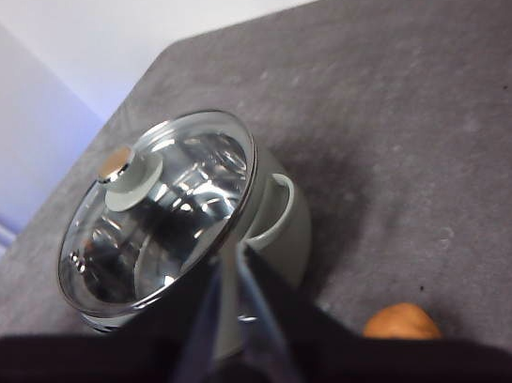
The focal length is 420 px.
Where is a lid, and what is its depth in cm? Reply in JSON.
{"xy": [164, 194], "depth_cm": 49.9}
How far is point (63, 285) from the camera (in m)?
0.405
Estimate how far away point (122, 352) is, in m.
0.055
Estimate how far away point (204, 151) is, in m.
0.478
